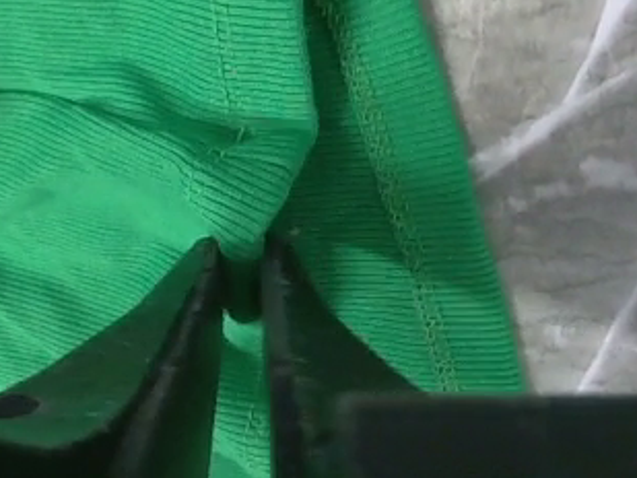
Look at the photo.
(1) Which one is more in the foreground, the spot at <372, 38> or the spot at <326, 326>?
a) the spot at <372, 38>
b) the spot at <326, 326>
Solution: b
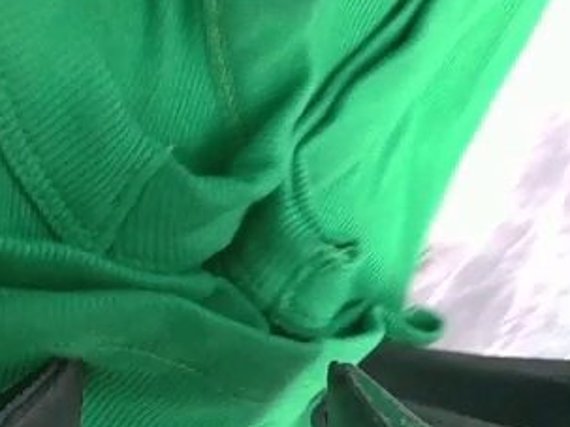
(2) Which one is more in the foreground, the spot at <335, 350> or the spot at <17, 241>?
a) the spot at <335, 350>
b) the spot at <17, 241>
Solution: b
